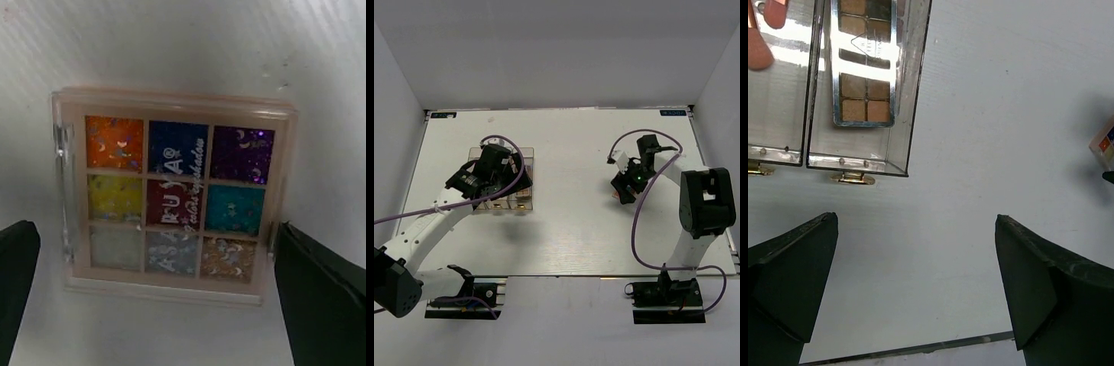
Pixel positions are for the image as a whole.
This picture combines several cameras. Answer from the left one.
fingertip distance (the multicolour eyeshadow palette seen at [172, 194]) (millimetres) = 17
